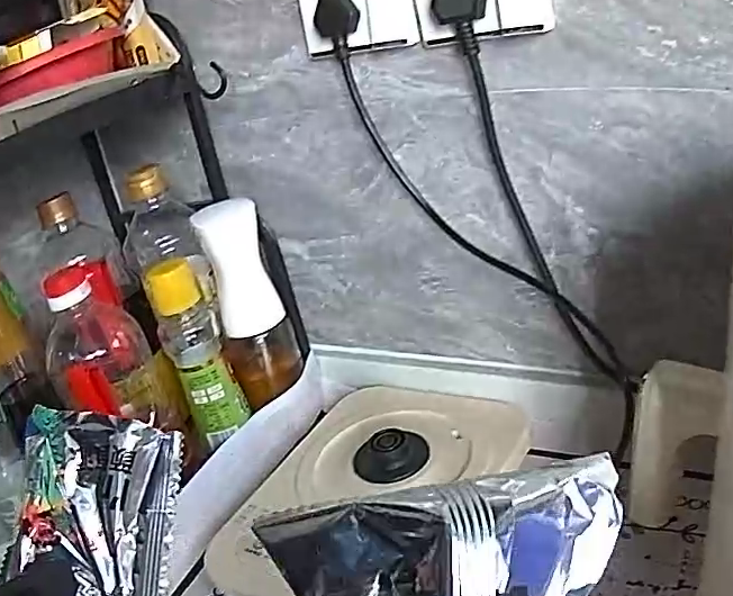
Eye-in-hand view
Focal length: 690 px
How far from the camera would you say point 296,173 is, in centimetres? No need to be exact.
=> About 55 cm.
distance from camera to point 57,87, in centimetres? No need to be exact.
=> Depth: 42 cm.
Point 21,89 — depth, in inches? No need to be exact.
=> I'd say 16 in.
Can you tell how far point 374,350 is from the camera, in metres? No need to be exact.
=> The depth is 0.59 m.
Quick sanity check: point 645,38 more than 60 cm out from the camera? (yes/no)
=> No
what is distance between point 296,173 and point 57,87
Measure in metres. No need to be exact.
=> Approximately 0.20 m.
